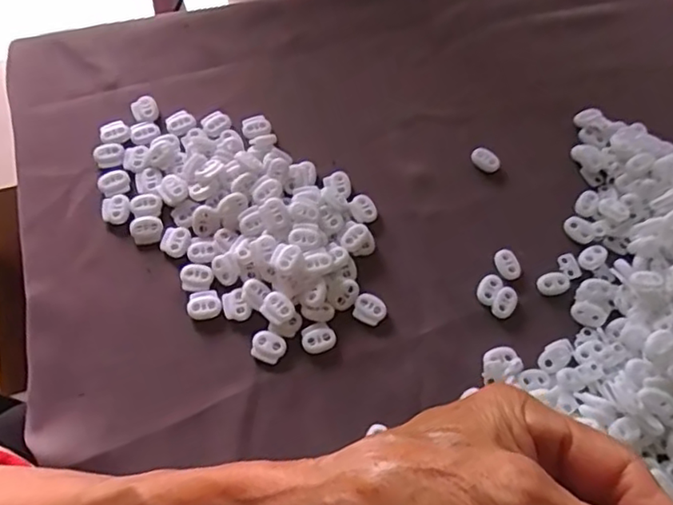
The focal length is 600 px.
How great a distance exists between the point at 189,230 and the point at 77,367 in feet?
0.38

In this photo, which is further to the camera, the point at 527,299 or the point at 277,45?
the point at 277,45

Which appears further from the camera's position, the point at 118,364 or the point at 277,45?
the point at 277,45

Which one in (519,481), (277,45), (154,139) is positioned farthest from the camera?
(277,45)

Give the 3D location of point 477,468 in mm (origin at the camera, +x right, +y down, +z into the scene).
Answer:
(40, 61, 170)

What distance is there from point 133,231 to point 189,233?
3.9cm

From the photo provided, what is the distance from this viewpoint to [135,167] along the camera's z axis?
43.9 cm

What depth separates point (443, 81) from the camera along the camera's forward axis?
48.9 cm

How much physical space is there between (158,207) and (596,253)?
0.31m

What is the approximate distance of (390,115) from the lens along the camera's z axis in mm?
476

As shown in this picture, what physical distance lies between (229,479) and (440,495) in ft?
0.23

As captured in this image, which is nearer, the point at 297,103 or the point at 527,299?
the point at 527,299

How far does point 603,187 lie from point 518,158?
0.07 m

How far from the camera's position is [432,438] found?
0.18m

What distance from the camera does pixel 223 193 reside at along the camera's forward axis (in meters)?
0.42

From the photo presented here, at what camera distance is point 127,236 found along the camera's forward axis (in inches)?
16.58

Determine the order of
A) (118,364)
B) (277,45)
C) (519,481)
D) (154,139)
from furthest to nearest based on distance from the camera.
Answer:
(277,45)
(154,139)
(118,364)
(519,481)

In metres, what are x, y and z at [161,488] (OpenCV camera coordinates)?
(-0.062, 0.083, 0.210)

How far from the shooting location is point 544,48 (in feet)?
1.63

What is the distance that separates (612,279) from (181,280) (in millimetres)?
300

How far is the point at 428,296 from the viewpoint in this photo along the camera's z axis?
1.358 feet

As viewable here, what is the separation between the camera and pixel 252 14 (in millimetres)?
506

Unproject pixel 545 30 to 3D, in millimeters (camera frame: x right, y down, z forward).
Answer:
(177, -188, 505)
